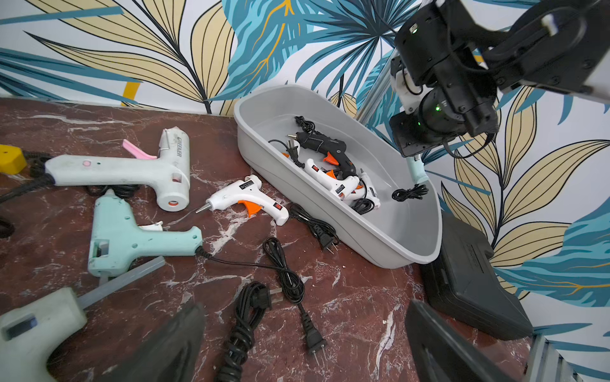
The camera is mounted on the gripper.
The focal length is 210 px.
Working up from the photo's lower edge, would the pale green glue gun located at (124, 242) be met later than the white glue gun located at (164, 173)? No
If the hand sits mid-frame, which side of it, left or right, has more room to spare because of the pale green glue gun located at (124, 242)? Right
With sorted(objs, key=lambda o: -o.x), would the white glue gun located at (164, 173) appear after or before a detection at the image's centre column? After
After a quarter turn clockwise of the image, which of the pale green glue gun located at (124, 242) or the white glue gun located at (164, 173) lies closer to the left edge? The pale green glue gun
